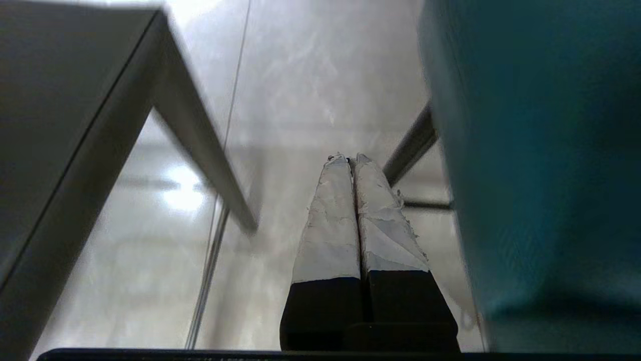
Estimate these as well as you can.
Pixel (260,103) nearer to the lens than pixel (97,109)? No.
